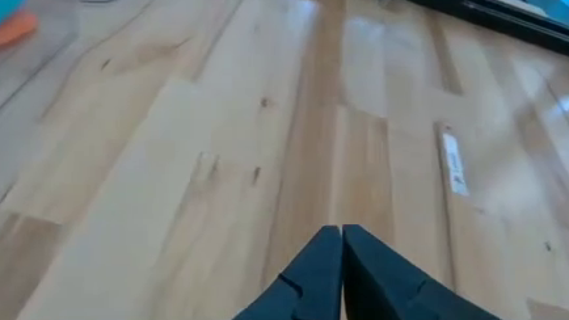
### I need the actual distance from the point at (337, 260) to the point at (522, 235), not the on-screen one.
26.9 centimeters

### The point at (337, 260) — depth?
8.2 centimeters

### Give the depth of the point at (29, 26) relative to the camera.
32.0 centimeters

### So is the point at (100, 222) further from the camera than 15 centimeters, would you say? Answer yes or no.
yes

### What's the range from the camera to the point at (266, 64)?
36.8 centimeters

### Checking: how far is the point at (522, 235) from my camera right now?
29.5 centimeters

